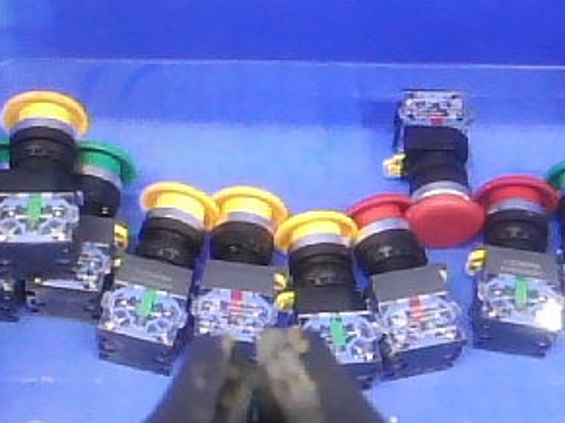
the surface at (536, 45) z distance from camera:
20.5 inches
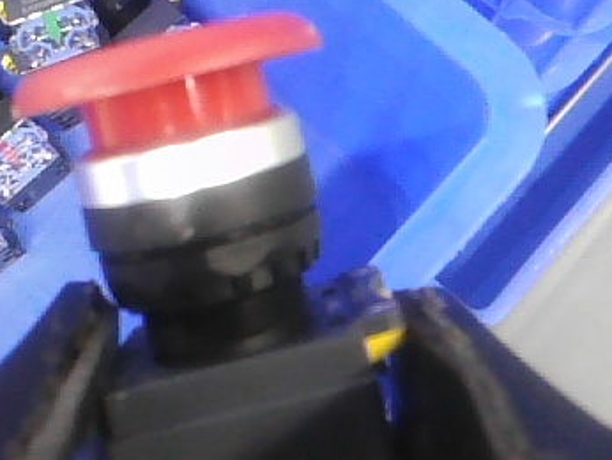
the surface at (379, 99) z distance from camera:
12.0 inches
